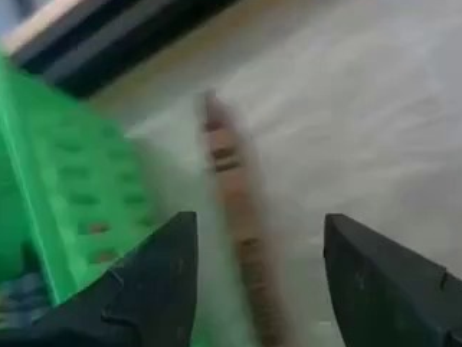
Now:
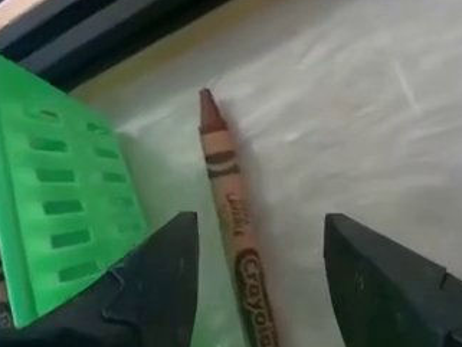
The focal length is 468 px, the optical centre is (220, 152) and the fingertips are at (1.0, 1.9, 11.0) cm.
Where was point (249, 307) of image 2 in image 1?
[253, 297]
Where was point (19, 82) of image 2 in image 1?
[38, 95]
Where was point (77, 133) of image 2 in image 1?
[92, 140]
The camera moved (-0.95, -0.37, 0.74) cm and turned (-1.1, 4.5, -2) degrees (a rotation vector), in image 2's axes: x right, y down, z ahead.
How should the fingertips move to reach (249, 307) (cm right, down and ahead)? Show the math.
In image 1: (253, 297)
Lens distortion: small
Corrected for the turn = (253, 297) rotated by (1.1, -4.5, 2) degrees = (211, 287)
Disparity in x = 211 - 249 = -38 px
Pixels from centre = 211 - 220 = -9 px
Depth = (focal length * move right - pixels from centre * move ahead) / disparity = (468 * (-0.95) - (-9) * 0.74) / (-38) = (-444.6 - (-6.66)) / (-38) = -437.94 / (-38) = 11.5 cm
Right of the camera = (x - centre x) * depth / focal length = (249 - 220) * 11.5 / 468 = 0.7 cm
Down from the camera = (y - centre y) * depth / focal length = (307 - 152) * 11.5 / 468 = 3.8 cm
From the fingertips = (right, down, depth) - fingertips = (0.7, 3.8, 11.5) - (1.0, 1.9, 11.0) = (-0.3, 1.9, 0.5) cm
Between the fingers? no
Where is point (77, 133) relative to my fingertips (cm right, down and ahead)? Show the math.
In image 1: (92, 140)
Lens distortion: small
Corrected for the turn = (92, 140) rotated by (1.1, -4.5, 2) degrees = (52, 125)
Disparity in x = 52 - 77 = -25 px
Pixels from centre = 52 - 220 = -168 px
Depth = (focal length * move right - pixels from centre * move ahead) / disparity = (468 * (-0.95) - (-168) * 0.74) / (-25) = (-444.6 - (-124.32)) / (-25) = -320.28 / (-25) = 12.8 cm
Right of the camera = (x - centre x) * depth / focal length = (77 - 220) * 12.8 / 468 = -3.9 cm
Down from the camera = (y - centre y) * depth / focal length = (133 - 152) * 12.8 / 468 = -0.5 cm
From the fingertips = (right, down, depth) - fingertips = (-3.9, -0.5, 12.8) - (1.0, 1.9, 11.0) = (-4.9, -2.4, 1.8) cm
Between the fingers? no
